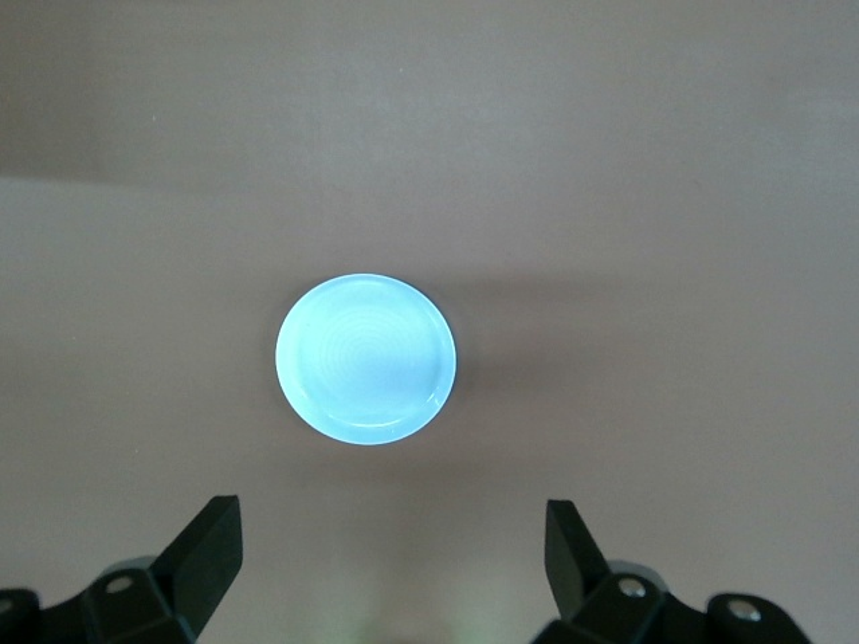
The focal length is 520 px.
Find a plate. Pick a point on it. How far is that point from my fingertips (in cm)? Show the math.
Where the fingertips would meet: pixel (398, 513), depth: about 16.4 cm
Plate: pixel (365, 352), depth: about 54.6 cm
Forward = object depth - fingertip depth = 54.6 - 16.4 = 38.2 cm
Right of the fingertips: about -6.0 cm
Down from the fingertips: about -3.0 cm
Total distance = sqrt(forward^2 + right^2 + down^2) = sqrt(38.2^2 + (-6.0)^2 + (-3.0)^2) = 38.8 cm
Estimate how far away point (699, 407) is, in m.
0.57
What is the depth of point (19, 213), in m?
0.51
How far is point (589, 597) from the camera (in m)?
0.11
